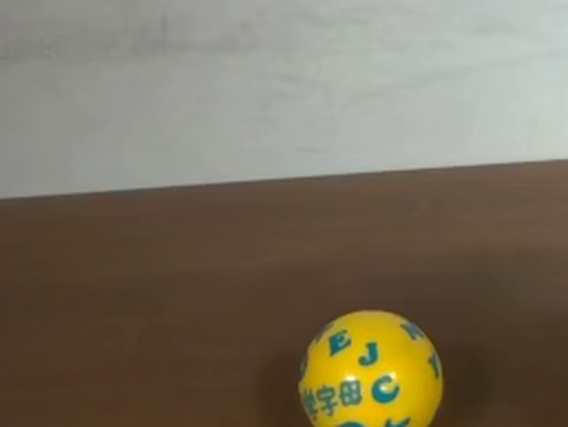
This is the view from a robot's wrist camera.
- I'd like the distance from the camera to the spot at x=290, y=344. Report lengths in m. Leave out the unit.
= 0.415
- Could you figure out which of the spot at x=359, y=357 and the spot at x=58, y=155 is farther away?
= spot at x=58, y=155
- Looking at this photo, would you say the spot at x=292, y=27 is nearer to the camera than the spot at x=164, y=399?
= no
- Please compute the straight-line distance between the spot at x=164, y=399 and the spot at x=292, y=27. Report lengths in m. Leave out the unit.
= 0.316
- How far off is the spot at x=259, y=180 from whoever took this picture? Report lengths in m. Leave out the unit.
= 0.634
